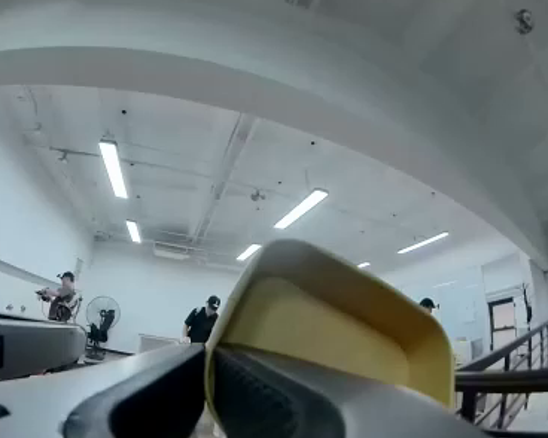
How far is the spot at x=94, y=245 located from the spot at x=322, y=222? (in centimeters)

601.7 cm

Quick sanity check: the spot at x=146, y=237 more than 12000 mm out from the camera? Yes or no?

no

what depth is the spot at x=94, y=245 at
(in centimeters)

477.2 cm

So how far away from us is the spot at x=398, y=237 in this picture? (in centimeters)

618.3 cm

